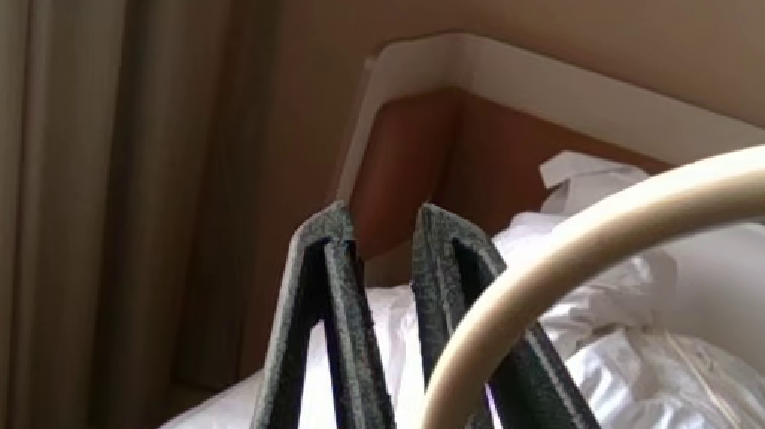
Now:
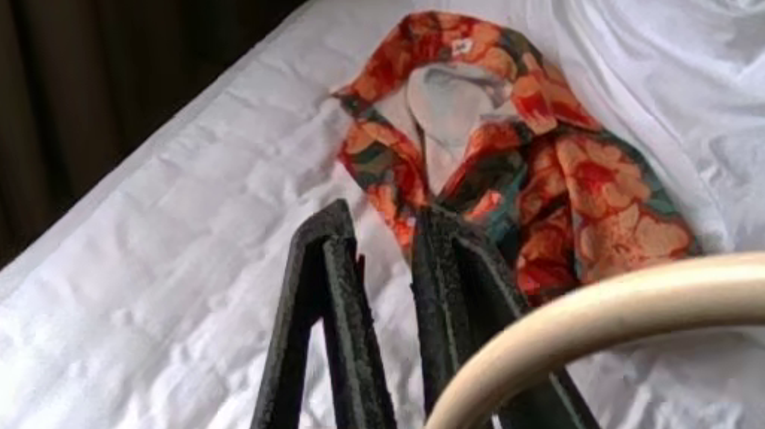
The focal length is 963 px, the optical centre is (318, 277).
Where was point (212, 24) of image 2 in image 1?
[117, 401]
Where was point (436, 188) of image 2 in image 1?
out of view
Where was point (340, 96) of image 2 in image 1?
out of view
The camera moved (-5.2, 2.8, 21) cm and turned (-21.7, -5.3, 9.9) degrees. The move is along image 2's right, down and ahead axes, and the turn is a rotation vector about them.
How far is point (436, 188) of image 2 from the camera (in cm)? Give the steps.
In image 1: out of view, so can't triangulate
Depth ≈ 96.4 cm
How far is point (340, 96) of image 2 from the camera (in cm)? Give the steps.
In image 1: out of view, so can't triangulate
Depth ≈ 108.6 cm
